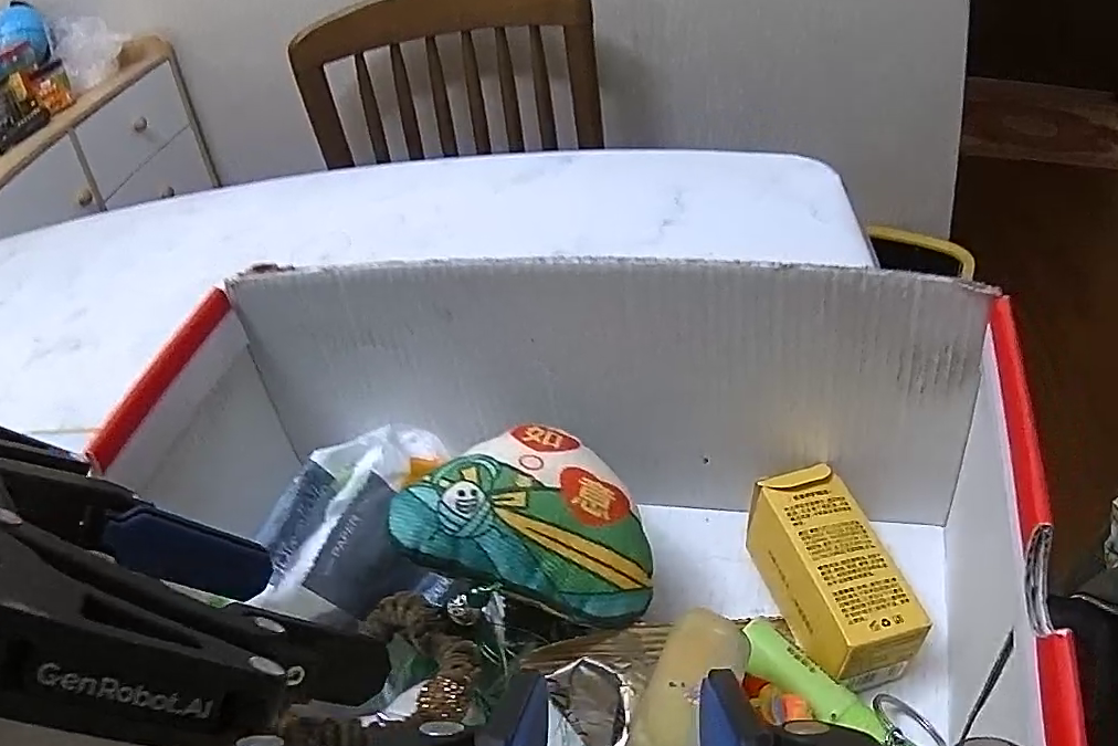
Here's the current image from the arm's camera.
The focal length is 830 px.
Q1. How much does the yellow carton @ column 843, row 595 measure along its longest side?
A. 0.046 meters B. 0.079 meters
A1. B

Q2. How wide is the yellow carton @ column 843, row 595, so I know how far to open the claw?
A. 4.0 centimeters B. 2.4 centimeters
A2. A

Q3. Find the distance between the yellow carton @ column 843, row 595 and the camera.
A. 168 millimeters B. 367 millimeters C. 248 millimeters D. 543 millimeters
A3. C

